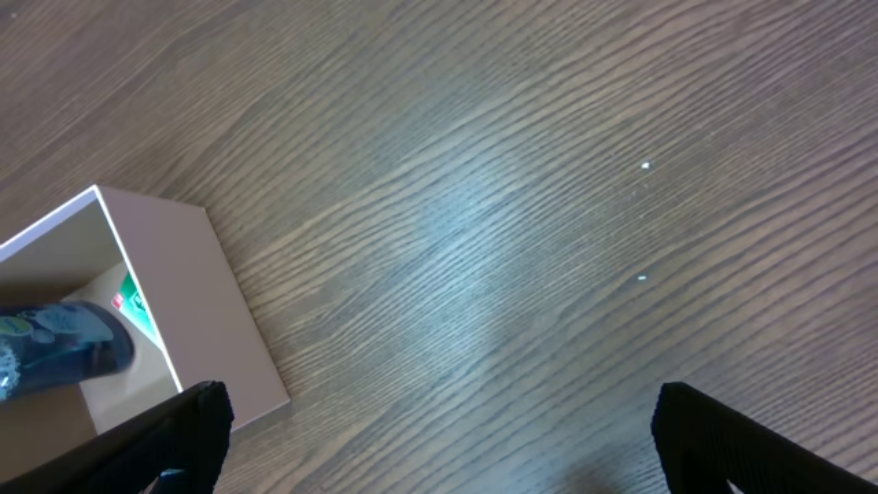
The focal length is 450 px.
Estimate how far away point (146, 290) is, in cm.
28.1
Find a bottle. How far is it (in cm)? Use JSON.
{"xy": [65, 340], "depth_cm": 34.2}
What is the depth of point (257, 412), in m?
0.317
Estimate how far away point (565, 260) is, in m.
0.329
